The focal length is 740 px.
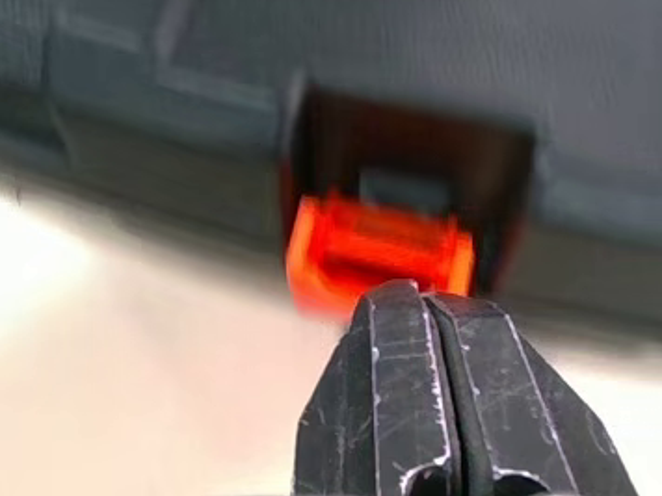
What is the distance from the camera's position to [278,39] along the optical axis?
0.393 feet

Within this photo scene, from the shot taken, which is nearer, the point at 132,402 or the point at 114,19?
the point at 114,19

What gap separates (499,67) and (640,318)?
0.162ft

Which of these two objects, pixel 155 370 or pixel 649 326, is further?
pixel 155 370

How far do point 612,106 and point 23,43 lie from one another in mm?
93

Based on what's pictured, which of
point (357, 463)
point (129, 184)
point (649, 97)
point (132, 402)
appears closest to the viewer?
point (357, 463)

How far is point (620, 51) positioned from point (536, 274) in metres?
0.038

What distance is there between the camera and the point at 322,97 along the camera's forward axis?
0.386ft

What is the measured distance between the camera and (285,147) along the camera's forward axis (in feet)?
0.383

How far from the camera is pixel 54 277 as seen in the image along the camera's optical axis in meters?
0.168

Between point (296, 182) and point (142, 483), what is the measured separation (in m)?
0.073

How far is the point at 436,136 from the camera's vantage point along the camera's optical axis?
117 millimetres

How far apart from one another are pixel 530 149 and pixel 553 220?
0.037 ft

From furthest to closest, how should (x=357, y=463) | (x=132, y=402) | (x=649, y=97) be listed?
(x=132, y=402) > (x=649, y=97) > (x=357, y=463)

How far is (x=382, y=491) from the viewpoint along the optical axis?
0.060 metres

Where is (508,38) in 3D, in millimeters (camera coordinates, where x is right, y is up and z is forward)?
(28, 33, 117)

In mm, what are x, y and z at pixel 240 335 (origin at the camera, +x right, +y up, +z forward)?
(-19, -19, 163)

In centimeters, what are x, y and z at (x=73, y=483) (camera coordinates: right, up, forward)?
(-5.2, -4.8, 15.2)

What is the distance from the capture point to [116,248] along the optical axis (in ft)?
0.559

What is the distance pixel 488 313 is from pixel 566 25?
56 millimetres

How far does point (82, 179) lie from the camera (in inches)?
5.47

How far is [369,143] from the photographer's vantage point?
0.121 metres
